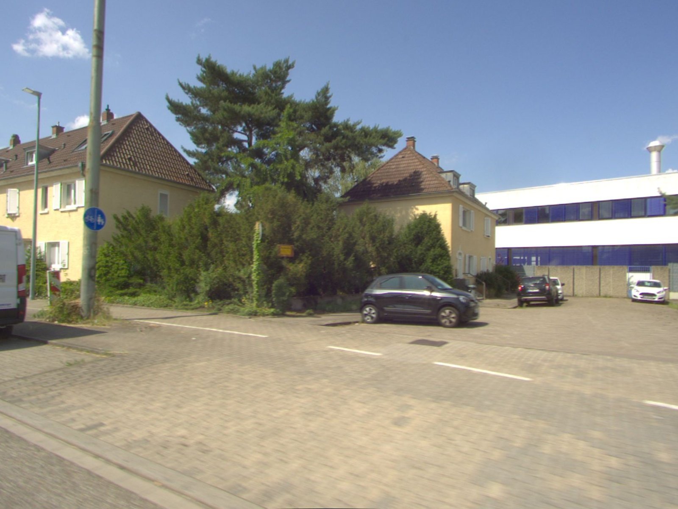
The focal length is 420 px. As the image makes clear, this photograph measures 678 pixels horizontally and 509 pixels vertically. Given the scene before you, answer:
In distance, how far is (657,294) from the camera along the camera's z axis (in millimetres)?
26294

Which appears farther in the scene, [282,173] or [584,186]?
[584,186]

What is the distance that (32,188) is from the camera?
73.4ft

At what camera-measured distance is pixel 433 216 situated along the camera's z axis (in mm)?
24252

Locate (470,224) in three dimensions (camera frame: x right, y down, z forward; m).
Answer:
(8.98, -1.95, 28.87)

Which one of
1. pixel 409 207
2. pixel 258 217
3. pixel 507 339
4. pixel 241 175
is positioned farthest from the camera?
pixel 409 207

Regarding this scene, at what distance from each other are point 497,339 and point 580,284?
29674 mm

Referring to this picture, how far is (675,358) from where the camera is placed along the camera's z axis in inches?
302

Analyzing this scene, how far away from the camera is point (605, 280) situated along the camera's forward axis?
3355 centimetres

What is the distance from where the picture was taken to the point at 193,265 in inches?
623

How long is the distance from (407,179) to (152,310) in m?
19.5

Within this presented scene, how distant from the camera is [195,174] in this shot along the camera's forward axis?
25.4 metres

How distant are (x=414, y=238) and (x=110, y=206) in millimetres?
15747

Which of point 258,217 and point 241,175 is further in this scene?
point 241,175

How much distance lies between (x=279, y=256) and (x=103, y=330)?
21.0 ft

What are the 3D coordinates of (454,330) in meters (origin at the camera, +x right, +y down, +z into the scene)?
(3.07, 1.96, 11.18)

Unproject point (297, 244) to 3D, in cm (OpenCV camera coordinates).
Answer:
(-149, -33, 1491)

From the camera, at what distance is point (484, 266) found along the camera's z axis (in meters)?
31.6

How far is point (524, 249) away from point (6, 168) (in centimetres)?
4359

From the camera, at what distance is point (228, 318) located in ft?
36.2

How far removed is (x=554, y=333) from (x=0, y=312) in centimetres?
1251

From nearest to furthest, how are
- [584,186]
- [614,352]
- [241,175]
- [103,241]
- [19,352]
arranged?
1. [19,352]
2. [614,352]
3. [103,241]
4. [241,175]
5. [584,186]

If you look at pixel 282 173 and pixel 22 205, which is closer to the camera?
pixel 282 173
